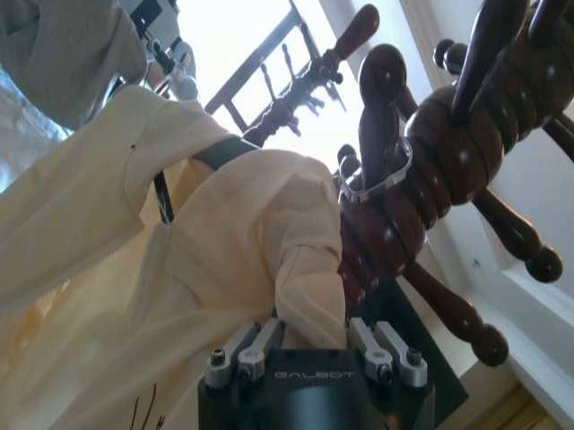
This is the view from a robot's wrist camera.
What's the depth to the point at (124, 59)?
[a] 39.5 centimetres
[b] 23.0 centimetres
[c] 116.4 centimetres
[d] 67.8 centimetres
c
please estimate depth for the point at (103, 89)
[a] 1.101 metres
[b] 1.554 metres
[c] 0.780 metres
a
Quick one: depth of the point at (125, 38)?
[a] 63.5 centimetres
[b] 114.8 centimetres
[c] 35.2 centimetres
b
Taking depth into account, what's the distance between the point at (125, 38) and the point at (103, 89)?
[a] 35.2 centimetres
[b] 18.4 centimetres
b
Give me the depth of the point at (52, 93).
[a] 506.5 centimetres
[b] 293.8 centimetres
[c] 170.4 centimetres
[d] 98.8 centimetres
d
